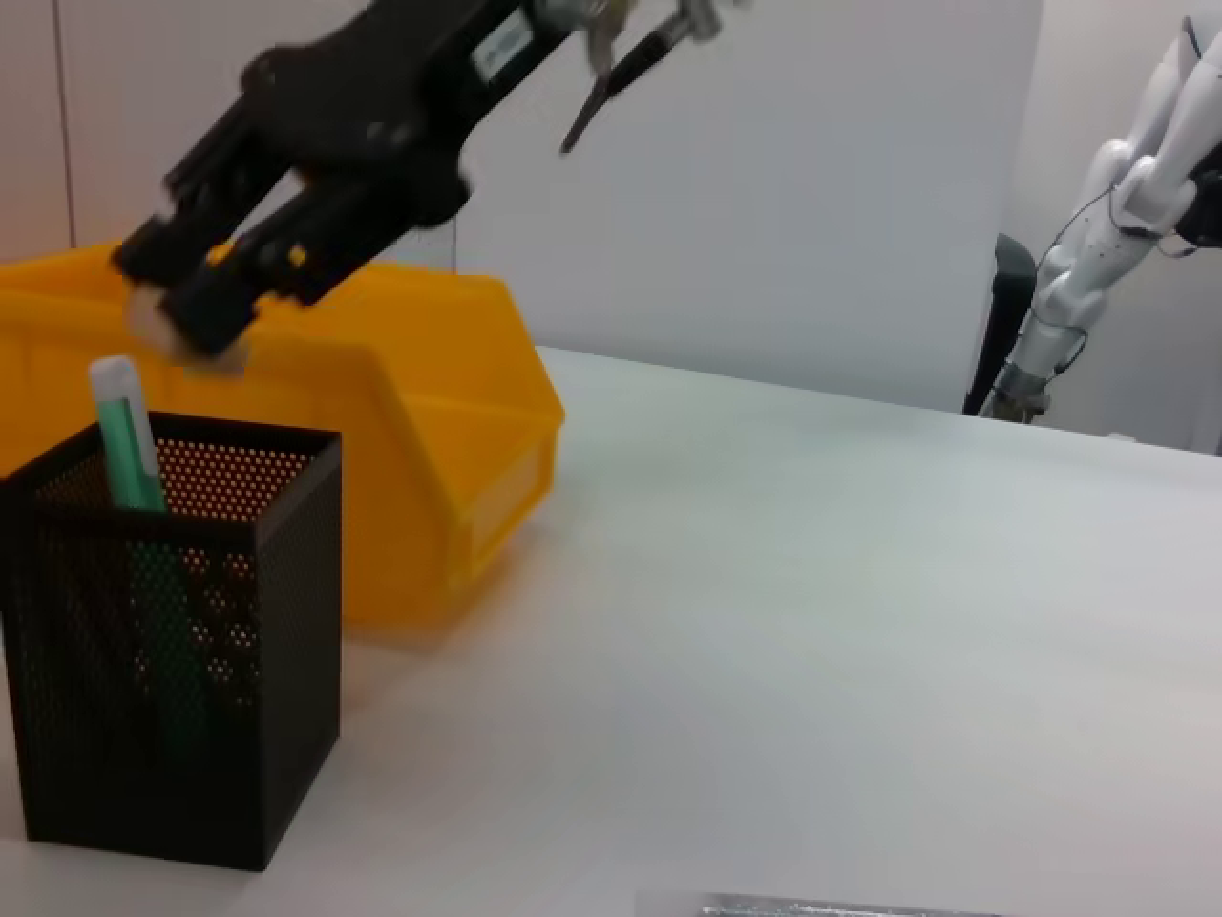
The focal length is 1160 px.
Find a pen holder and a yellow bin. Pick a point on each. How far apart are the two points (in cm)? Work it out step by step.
Pen holder: pixel (172, 639), depth ≈ 31.1 cm
Yellow bin: pixel (417, 363), depth ≈ 55.7 cm
Offset across the image ≈ 9.8 cm
Depth offset = 55.7 - 31.1 = 24.6 cm
Straight-line distance = √(offset across the image² + depth offset²) = √(9.8² + 24.6²) = 26.5 cm
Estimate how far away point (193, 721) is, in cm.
31.9
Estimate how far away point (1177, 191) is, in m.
1.741
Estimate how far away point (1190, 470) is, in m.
0.739
